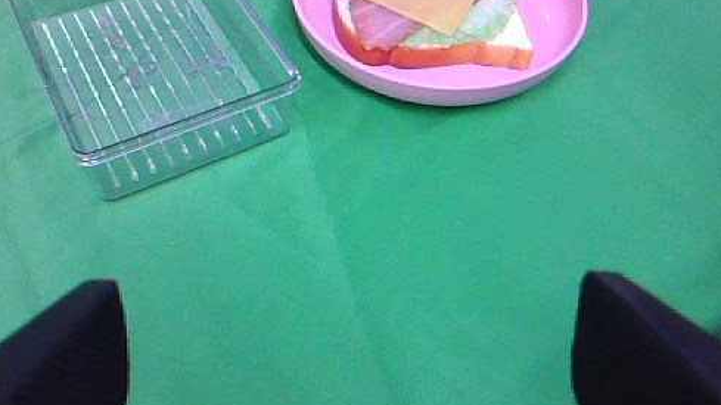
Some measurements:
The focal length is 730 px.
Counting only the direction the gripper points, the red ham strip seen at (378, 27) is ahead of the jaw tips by 38.7 cm.
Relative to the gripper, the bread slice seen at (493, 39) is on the right.
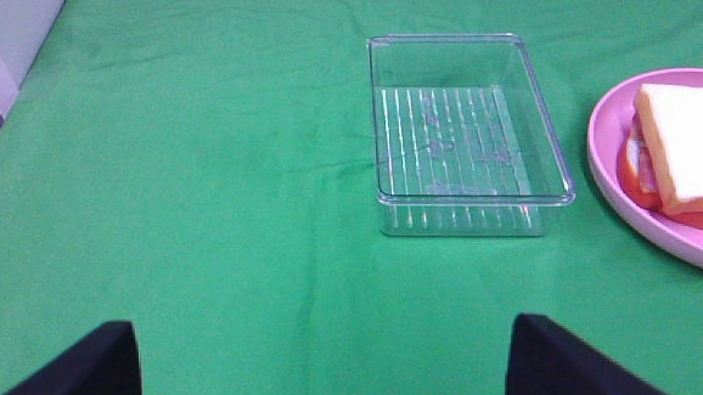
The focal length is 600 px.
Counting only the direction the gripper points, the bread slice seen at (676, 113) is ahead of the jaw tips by 34.3 cm.
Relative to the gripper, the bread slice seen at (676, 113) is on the right.
